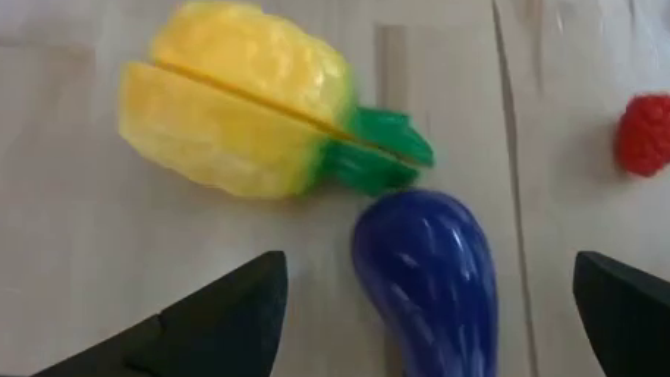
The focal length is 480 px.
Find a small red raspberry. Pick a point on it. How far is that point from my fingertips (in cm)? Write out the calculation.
Where the fingertips would meet: at (445, 270), depth ≈ 10.9 cm
Small red raspberry: at (657, 121), depth ≈ 15.0 cm
Forward = object depth - fingertip depth = 15.0 - 10.9 = 4.1 cm
Right of the fingertips ≈ 7.1 cm
Down from the fingertips ≈ -4.0 cm
Total distance = √(forward² + right² + down²) = √(4.1² + 7.1² + (-4.0)²) = 9.1 cm
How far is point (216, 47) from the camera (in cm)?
10.7
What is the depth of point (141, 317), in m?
0.13
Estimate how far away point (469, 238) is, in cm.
12.4
